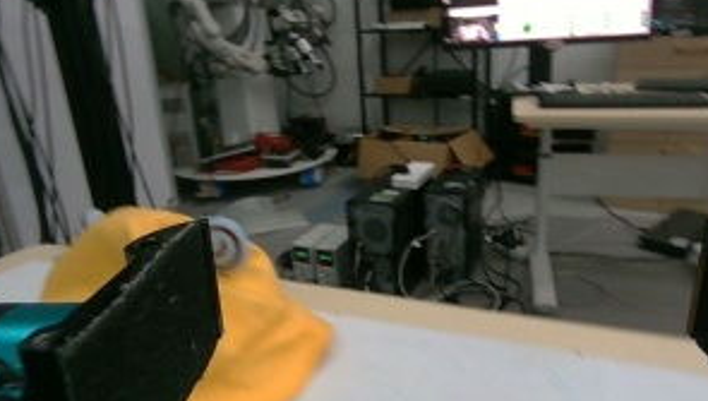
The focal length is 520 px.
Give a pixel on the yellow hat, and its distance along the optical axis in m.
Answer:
(260, 349), 0.363 m

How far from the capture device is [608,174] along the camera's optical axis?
5.536ft

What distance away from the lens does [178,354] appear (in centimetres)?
8.0

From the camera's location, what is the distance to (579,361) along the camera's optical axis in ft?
1.201

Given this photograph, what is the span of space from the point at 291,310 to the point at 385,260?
1279 mm

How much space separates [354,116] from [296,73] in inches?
25.47

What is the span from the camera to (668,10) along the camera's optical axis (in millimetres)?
1507

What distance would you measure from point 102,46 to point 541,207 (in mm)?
1399

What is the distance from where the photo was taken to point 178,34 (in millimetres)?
2850

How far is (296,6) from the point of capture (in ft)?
10.757

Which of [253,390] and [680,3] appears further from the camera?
[680,3]

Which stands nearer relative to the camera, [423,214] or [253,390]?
[253,390]

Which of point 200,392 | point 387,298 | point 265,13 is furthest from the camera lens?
point 265,13

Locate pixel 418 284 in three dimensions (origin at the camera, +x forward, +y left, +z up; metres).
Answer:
(1.770, -0.225, -0.288)

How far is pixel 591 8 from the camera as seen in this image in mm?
1499

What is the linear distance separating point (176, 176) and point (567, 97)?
2.246 m

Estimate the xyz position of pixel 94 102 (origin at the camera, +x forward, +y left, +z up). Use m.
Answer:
(1.353, 0.637, 0.243)

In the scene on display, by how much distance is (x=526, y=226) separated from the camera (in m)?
2.180
